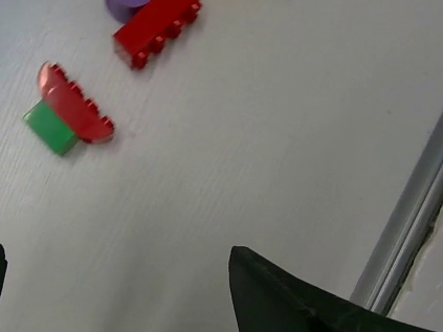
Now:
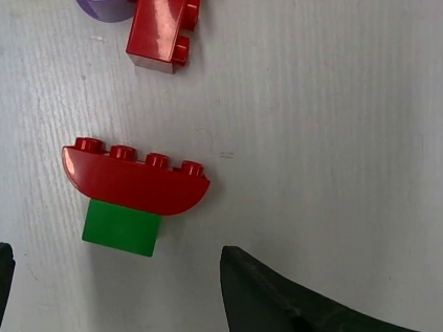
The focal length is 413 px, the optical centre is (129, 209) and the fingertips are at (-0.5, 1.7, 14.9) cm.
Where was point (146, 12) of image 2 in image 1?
[135, 23]
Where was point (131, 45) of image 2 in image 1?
[117, 33]
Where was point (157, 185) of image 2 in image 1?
[84, 115]
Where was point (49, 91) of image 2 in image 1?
[56, 32]
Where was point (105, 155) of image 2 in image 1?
[65, 82]
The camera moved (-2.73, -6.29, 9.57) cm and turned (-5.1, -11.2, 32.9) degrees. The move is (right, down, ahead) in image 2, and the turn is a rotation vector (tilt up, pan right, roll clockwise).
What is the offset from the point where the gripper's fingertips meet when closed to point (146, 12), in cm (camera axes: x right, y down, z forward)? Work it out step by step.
Same point in image 1: (135, 23)
Lens distortion: small
Corrected for the turn = (135, 23) rotated by (5.1, 11.2, -32.9) degrees = (96, -15)
Parallax in x = 96 − 146 = -50 px
Pixels from centre = 96 − 129 = -33 px
Depth = (focal length × move right − pixels from centre × move ahead) / parallax = (413 × (-2.73) − (-33) × 9.57) / (-50) = (-1127.49 − (-315.81)) / (-50) = -811.68 / (-50) = 16.2 cm
Right of the camera = (x − centre x) × depth / focal length = (146 − 129) × 16.2 / 413 = 0.7 cm
Down from the camera = (y − centre y) × depth / focal length = (12 − 209) × 16.2 / 413 = -7.7 cm
Offset = (right, down, depth) − fingertips = (0.7, -7.7, 16.2) − (-0.5, 1.7, 14.9) = (1.2, -9.4, 1.3) cm
Is that point where the fingertips would close? no
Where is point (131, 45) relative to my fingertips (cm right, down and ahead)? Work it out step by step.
Same point in image 1: (117, 33)
Lens distortion: small
Corrected for the turn = (117, 33) rotated by (5.1, 11.2, -32.9) degrees = (87, 5)
Parallax in x = 87 − 131 = -44 px
Pixels from centre = 87 − 129 = -42 px
Depth = (focal length × move right − pixels from centre × move ahead) / parallax = (413 × (-2.73) − (-42) × 9.57) / (-44) = (-1127.49 − (-401.94)) / (-44) = -725.55 / (-44) = 16.5 cm
Right of the camera = (x − centre x) × depth / focal length = (131 − 129) × 16.5 / 413 = 0.1 cm
Down from the camera = (y − centre y) × depth / focal length = (45 − 209) × 16.5 / 413 = -6.6 cm
Offset = (right, down, depth) − fingertips = (0.1, -6.6, 16.5) − (-0.5, 1.7, 14.9) = (0.6, -8.3, 1.6) cm
Is that point where the fingertips would close? no
